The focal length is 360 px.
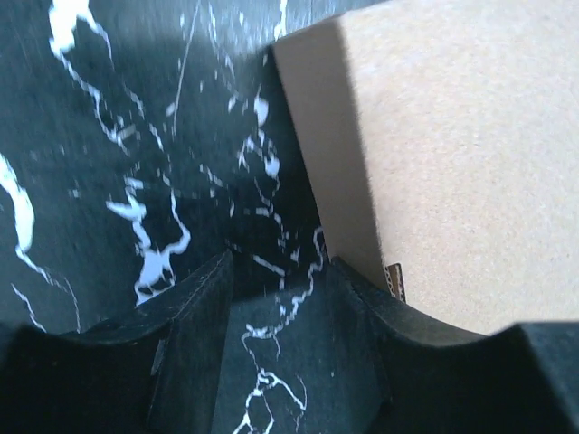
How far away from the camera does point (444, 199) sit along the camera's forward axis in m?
0.120

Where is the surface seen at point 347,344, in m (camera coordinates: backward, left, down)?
(-0.102, -0.019, 0.036)

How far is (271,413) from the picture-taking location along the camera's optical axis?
19.2 cm

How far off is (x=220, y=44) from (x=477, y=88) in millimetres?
86

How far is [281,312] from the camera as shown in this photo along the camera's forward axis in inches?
6.62

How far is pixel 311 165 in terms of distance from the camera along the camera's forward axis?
13.8cm

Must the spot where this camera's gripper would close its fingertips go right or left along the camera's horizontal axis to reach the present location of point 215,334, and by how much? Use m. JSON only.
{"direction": "left", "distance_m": 0.020}

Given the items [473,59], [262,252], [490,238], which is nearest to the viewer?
[473,59]

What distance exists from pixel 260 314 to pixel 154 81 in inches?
4.22

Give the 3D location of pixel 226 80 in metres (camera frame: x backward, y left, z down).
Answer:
(-0.126, 0.020, -0.049)

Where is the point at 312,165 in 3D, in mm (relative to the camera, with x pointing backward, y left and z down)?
(-138, -11, -21)

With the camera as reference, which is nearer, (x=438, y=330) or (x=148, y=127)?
(x=438, y=330)

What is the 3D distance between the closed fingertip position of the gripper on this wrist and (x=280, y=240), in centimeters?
1.1

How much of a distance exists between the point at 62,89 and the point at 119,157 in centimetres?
2.7

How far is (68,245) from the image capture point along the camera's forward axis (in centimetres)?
13.4

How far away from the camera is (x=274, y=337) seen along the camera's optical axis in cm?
17.3

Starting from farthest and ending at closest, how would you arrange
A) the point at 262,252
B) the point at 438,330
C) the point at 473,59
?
the point at 262,252 > the point at 473,59 > the point at 438,330

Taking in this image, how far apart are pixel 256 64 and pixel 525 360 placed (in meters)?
0.120

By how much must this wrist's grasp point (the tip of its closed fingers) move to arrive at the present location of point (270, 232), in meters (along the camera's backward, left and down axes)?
(-0.002, 0.003, -0.013)

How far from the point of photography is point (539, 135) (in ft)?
0.413

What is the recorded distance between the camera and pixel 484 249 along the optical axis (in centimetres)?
13.3

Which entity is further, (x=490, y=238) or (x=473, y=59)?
(x=490, y=238)

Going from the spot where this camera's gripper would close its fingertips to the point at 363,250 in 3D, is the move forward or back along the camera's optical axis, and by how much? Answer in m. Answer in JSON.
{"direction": "back", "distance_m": 0.020}

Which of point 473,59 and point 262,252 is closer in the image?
point 473,59

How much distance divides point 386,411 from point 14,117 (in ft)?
0.451

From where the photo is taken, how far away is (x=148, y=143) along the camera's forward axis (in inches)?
5.01

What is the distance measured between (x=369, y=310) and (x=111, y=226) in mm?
101
